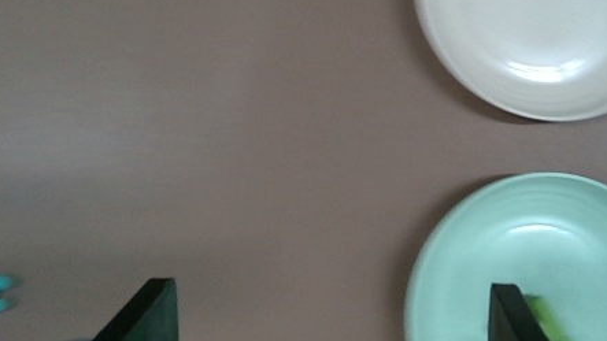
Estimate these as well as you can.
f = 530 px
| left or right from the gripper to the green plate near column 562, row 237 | Right. |
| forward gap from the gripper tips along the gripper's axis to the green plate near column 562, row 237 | 0.212 meters. |
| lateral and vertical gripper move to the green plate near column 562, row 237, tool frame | Right: 0.150 meters; down: 0.050 meters. |
